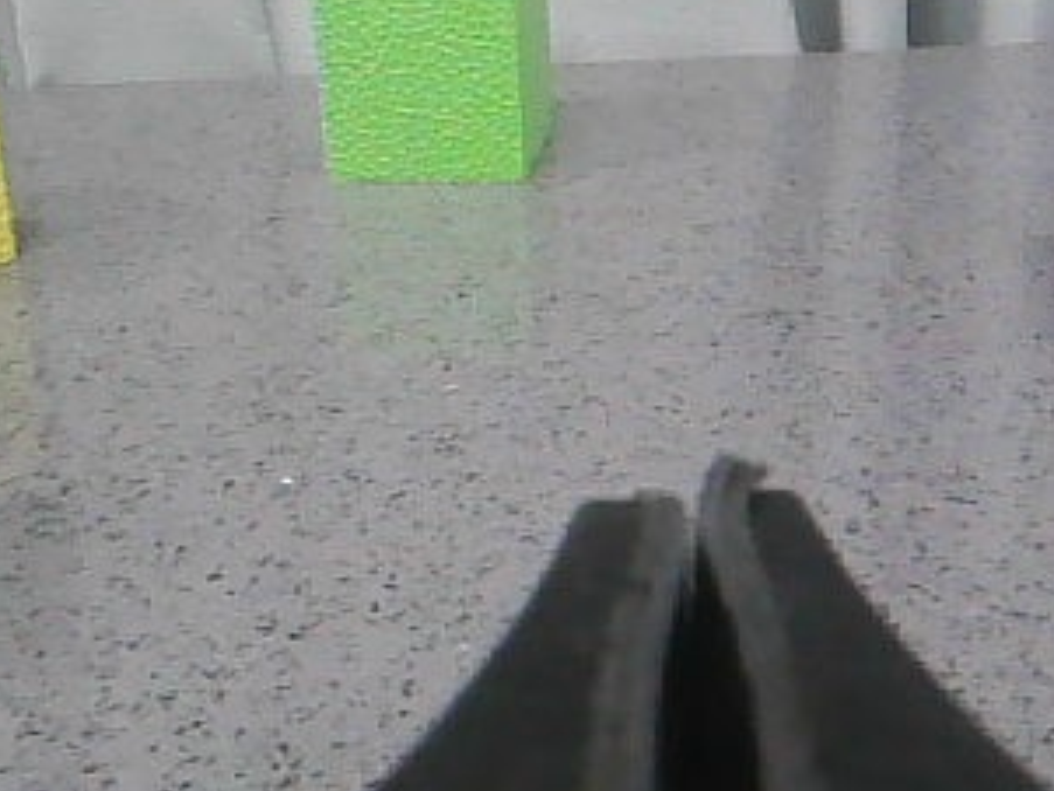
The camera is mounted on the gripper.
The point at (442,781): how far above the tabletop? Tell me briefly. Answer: Its height is 11.3 centimeters.
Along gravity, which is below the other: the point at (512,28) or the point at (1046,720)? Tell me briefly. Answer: It's the point at (1046,720).
